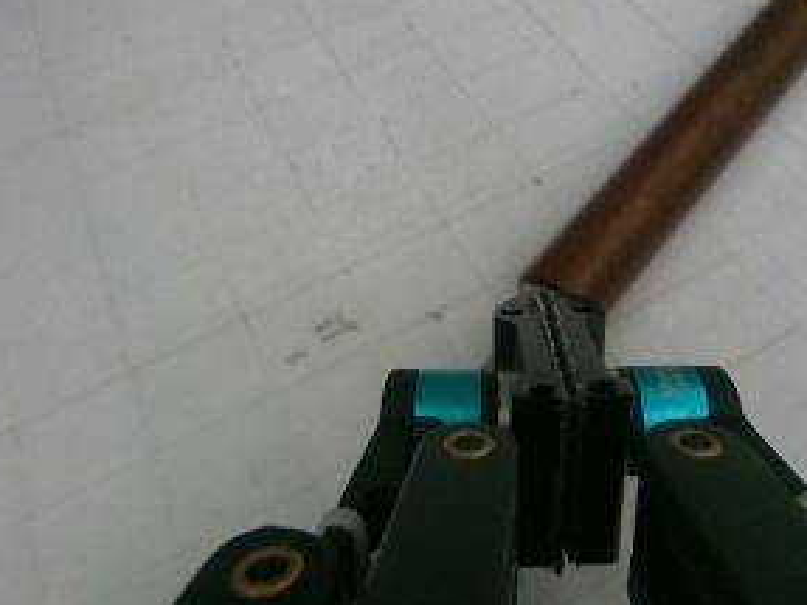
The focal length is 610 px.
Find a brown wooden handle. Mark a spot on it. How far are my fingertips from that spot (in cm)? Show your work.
Where the fingertips would meet: pixel (528, 358), depth ≈ 11.2 cm
Brown wooden handle: pixel (594, 260), depth ≈ 10.0 cm
Forward = object depth − fingertip depth = 10.0 − 11.2 = -1.2 cm
Right of the fingertips ≈ 1.0 cm
Down from the fingertips ≈ -1.7 cm
Straight-line distance = √(forward² + right² + down²) = √((-1.2)² + 1.0² + (-1.7)²) = 2.3 cm
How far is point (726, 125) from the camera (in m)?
0.132
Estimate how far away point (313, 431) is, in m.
0.113
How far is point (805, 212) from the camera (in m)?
0.129
